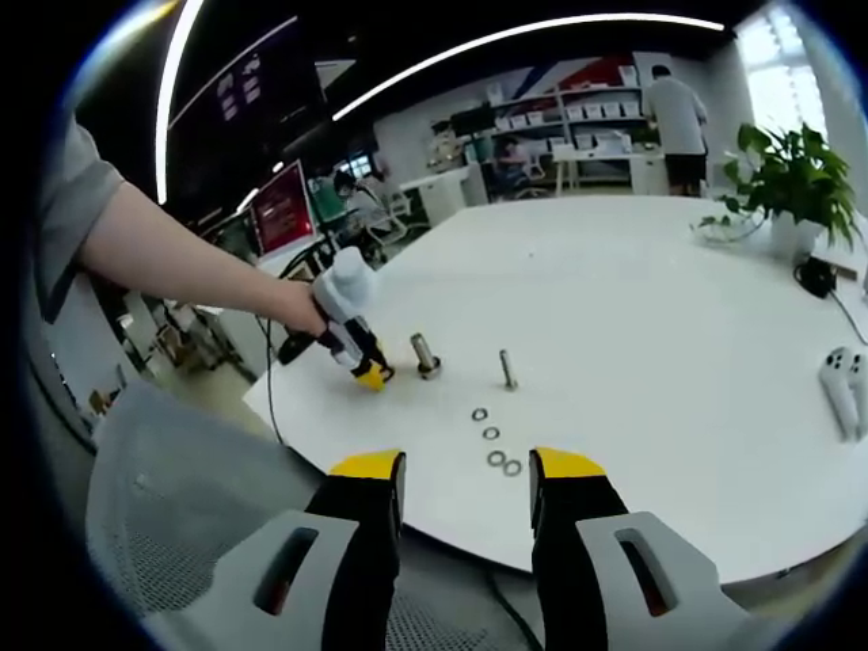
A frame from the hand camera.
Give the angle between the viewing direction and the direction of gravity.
59 degrees

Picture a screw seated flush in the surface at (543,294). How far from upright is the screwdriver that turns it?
0 degrees

